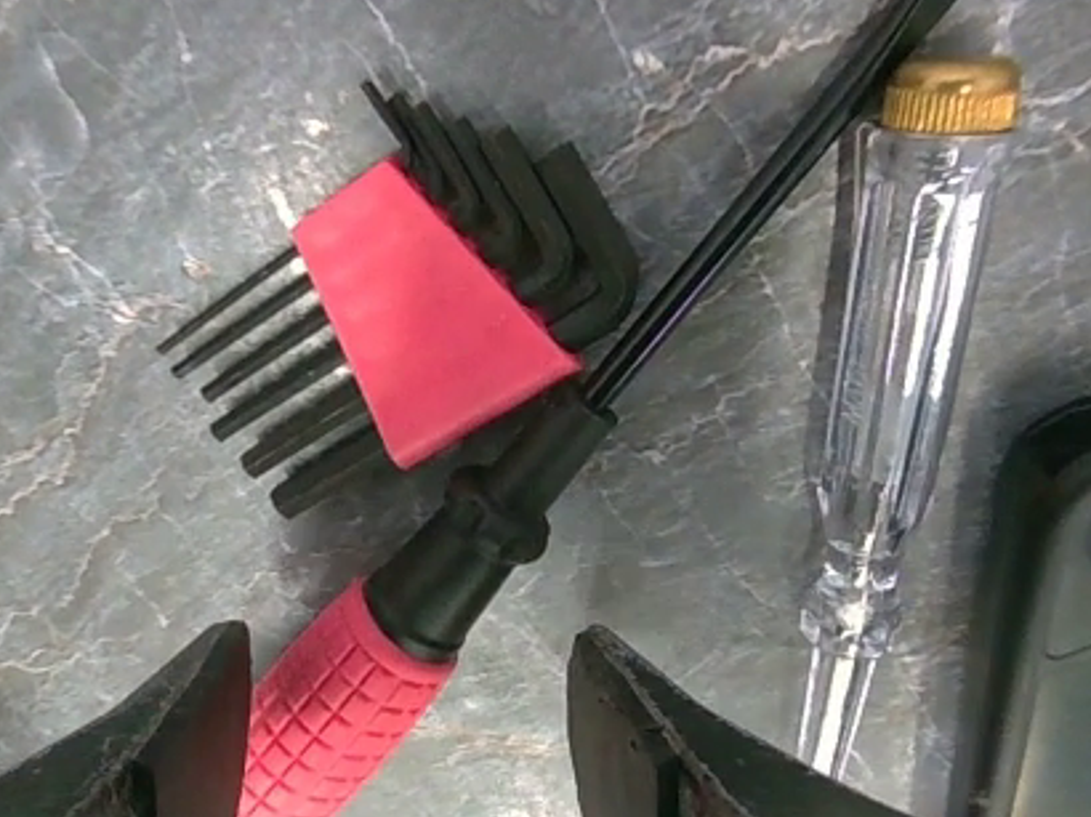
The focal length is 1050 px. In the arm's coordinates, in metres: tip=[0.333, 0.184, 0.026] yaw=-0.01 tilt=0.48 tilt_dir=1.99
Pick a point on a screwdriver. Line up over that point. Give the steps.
Screwdriver: at (363, 671)
Spot straight below the gripper: (406, 651)
Error right in the image ≈ -0.004 m
Error up in the image ≈ 0.000 m
Image right, in the arm's axes = (cos(yaw), sin(yaw)) = (cos(-0.01), sin(-0.01)) = (1.000, -0.010)
Image up, in the arm's axes = (-sin(yaw), cos(yaw)) = (0.010, 1.000)
Move = error right × image right + error up × image up = -0.004 × (1.000, -0.010) + 0.000 × (0.010, 1.000) = (-0.004, 0.000) m
Target = tip + move = (0.333, 0.184) + (-0.004, 0.000) = (0.329, 0.184) m
Distance to move = √((-0.004)² + 0.000²) = 0.004 m
Lined up before the move (within 0.02 m)? 0.004 < 0.02, so yes
